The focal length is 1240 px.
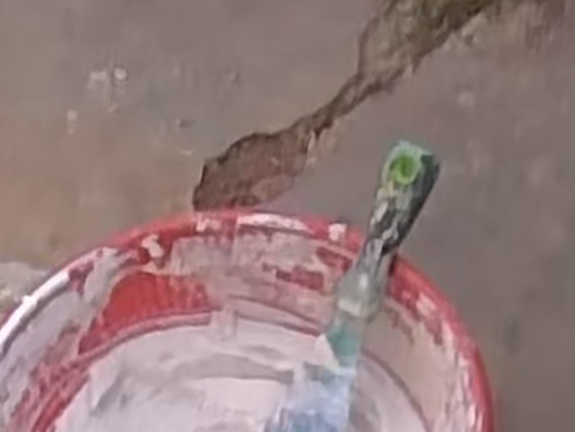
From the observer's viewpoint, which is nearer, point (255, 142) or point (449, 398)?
point (449, 398)

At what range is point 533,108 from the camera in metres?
0.871

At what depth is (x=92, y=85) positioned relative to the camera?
3.006 feet

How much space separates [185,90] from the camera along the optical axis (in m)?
0.900

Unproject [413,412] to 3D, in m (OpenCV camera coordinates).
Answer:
(0.069, 0.108, 0.679)

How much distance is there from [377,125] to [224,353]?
23.4cm

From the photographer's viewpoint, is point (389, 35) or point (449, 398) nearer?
point (449, 398)

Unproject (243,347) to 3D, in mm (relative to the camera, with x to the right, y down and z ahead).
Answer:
(-25, 77, 735)

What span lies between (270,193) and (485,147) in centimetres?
15.2

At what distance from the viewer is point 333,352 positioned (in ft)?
2.240

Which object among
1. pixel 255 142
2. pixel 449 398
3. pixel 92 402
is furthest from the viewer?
pixel 255 142

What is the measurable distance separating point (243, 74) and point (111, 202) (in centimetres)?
13.5

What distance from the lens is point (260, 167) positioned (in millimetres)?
859

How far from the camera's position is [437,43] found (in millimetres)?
927

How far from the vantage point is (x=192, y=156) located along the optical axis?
34.56 inches

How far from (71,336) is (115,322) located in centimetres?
3.0

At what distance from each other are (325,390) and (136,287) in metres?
0.124

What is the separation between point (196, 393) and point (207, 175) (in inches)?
7.46

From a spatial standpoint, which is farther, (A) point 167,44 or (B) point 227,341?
(A) point 167,44

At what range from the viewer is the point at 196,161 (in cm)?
87.3

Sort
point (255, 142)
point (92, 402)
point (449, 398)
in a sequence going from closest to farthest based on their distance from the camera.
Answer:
point (449, 398)
point (92, 402)
point (255, 142)

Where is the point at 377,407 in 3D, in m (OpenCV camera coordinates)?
(0.050, 0.107, 0.696)

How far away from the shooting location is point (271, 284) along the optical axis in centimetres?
72.9
